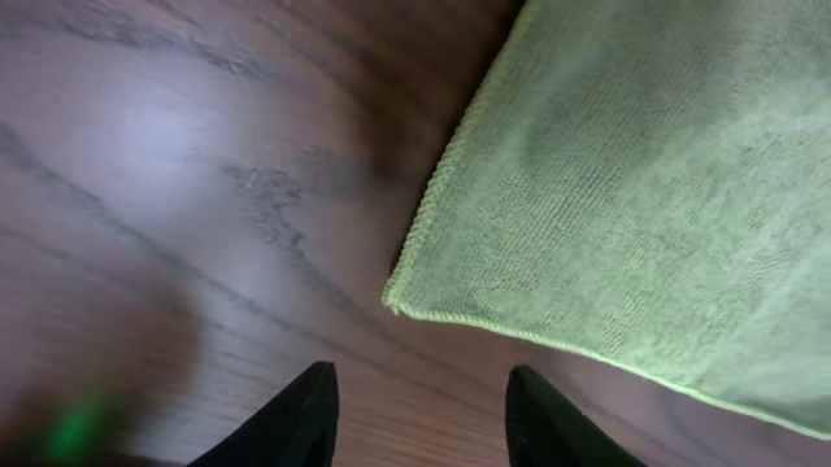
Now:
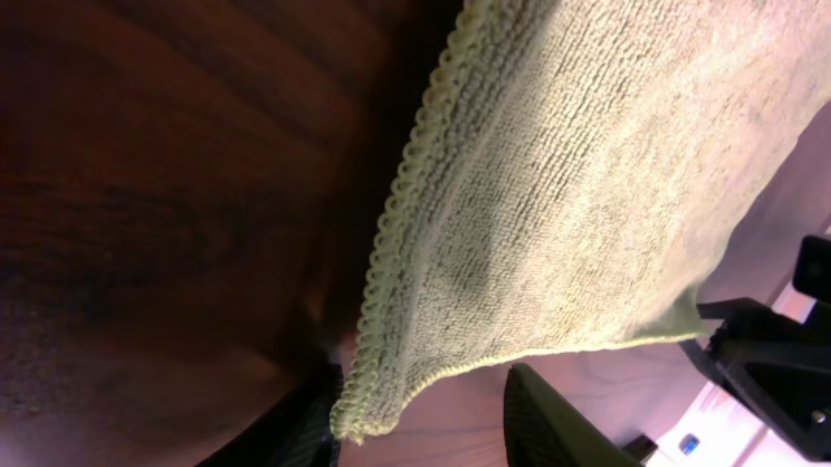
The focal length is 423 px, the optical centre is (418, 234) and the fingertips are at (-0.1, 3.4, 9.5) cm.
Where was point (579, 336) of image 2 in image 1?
[640, 357]
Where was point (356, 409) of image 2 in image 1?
[397, 288]
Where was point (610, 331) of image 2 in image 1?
[686, 370]
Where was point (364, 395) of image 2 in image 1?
[402, 280]
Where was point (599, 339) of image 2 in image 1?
[671, 373]
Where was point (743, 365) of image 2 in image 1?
out of view
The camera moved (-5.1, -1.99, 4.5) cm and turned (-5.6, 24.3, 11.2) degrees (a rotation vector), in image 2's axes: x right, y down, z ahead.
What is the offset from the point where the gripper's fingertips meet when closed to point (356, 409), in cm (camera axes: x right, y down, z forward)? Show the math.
In image 1: (397, 288)
Lens distortion: small
Corrected for the turn = (397, 288) rotated by (5.6, -24.3, -11.2) degrees = (212, 272)
Shift in x = 212 - 356 = -144 px
Pixels from centre = 212 - 418 = -206 px
Depth = (focal length * move right - pixels from centre * move ahead) / shift = (423 * (-5.1) - (-206) * 4.5) / (-144) = (-2157.3 - (-927)) / (-144) = -1230.3 / (-144) = 8.5 cm
Right of the camera = (x - centre x) * depth / focal length = (356 - 418) * 8.5 / 423 = -1.2 cm
Down from the camera = (y - centre y) * depth / focal length = (409 - 234) * 8.5 / 423 = 3.5 cm
Offset = (right, down, depth) - fingertips = (-1.2, 3.5, 8.5) - (-0.1, 3.4, 9.5) = (-1.1, 0.1, -1.0) cm
If I closed now, would that point be between the fingertips? yes
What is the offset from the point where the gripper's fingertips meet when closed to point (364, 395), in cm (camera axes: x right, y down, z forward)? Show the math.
In image 1: (402, 280)
Lens distortion: small
Corrected for the turn = (402, 280) rotated by (5.6, -24.3, -11.2) degrees = (216, 262)
Shift in x = 216 - 364 = -148 px
Pixels from centre = 216 - 418 = -202 px
Depth = (focal length * move right - pixels from centre * move ahead) / shift = (423 * (-5.1) - (-202) * 4.5) / (-148) = (-2157.3 - (-909)) / (-148) = -1248.3 / (-148) = 8.4 cm
Right of the camera = (x - centre x) * depth / focal length = (364 - 418) * 8.4 / 423 = -1.1 cm
Down from the camera = (y - centre y) * depth / focal length = (395 - 234) * 8.4 / 423 = 3.2 cm
Offset = (right, down, depth) - fingertips = (-1.1, 3.2, 8.4) - (-0.1, 3.4, 9.5) = (-1.0, -0.2, -1.1) cm
If I closed now, would that point be between the fingertips? yes
